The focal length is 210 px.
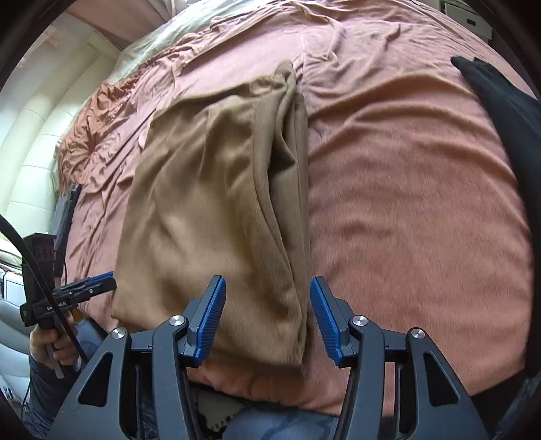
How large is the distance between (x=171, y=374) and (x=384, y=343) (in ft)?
0.228

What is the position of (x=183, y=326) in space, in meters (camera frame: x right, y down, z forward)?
(-0.031, 0.037, 0.070)

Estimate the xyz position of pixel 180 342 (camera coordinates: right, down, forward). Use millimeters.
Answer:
(-32, 42, 65)

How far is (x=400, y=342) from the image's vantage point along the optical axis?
6.1cm

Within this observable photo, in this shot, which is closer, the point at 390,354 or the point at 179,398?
the point at 179,398

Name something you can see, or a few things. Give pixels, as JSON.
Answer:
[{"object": "black garment", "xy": [500, 112]}, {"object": "folded tan garment", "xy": [216, 203]}]

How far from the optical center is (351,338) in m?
0.068

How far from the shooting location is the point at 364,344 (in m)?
0.058

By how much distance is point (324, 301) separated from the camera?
0.088 m

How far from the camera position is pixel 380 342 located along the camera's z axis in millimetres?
57

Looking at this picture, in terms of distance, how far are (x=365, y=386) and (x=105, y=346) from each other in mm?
86

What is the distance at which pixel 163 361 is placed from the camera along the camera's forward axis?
0.051 meters

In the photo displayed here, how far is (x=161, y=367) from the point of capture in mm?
48

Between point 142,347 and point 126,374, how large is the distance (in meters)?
0.015

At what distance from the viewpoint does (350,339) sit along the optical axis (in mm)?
68
